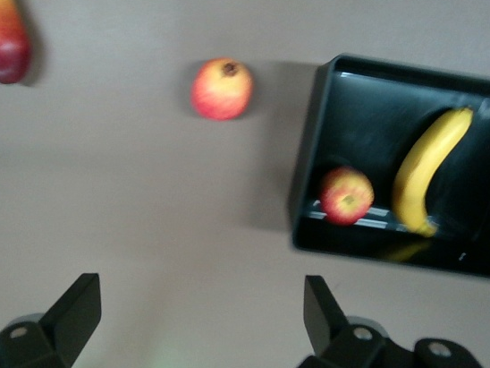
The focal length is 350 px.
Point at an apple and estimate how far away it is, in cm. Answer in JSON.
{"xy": [222, 90], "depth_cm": 41.4}
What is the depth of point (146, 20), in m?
0.462
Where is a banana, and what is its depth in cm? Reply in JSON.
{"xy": [428, 153], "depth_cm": 46.1}
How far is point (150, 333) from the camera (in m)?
0.602
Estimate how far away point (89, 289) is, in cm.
13.9
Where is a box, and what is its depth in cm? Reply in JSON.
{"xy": [370, 106], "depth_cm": 48.7}
